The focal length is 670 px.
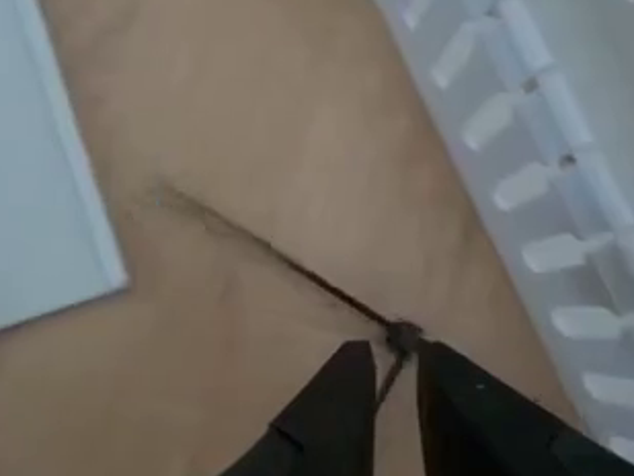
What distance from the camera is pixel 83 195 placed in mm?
132

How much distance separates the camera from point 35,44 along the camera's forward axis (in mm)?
135

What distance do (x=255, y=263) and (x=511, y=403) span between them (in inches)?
2.68

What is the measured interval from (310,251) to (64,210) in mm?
49

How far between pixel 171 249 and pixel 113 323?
0.71 inches

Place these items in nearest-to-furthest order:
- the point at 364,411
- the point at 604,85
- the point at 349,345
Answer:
the point at 364,411 → the point at 349,345 → the point at 604,85

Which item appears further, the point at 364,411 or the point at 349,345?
the point at 349,345

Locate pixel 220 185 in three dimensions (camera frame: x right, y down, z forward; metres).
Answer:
(-0.020, -0.011, 0.137)

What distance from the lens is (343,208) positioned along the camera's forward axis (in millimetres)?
139

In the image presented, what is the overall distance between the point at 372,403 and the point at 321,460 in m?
0.018

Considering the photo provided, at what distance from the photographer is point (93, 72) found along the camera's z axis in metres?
0.137

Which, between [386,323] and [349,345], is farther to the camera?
[386,323]

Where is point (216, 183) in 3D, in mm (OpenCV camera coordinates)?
(-20, -11, 137)

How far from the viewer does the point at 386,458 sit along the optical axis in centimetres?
13.2

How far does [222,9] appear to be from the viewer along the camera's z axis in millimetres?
143

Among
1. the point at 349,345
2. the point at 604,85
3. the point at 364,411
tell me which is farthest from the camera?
the point at 604,85

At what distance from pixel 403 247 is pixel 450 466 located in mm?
62

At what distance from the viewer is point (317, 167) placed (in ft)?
0.459

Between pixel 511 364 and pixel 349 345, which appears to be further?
pixel 511 364

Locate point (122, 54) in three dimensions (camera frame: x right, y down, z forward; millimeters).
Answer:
(-40, -38, 139)

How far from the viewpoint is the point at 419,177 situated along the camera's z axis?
142mm

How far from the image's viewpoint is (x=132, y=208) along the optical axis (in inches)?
5.27
